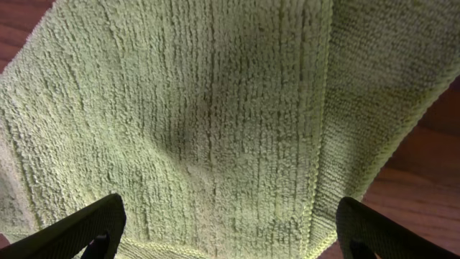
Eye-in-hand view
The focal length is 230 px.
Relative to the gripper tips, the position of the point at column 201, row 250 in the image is lower.
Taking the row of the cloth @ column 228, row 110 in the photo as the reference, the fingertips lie below it.
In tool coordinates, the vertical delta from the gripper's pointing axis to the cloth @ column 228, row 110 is 34 mm up.
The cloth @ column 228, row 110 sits 108 mm from the camera.
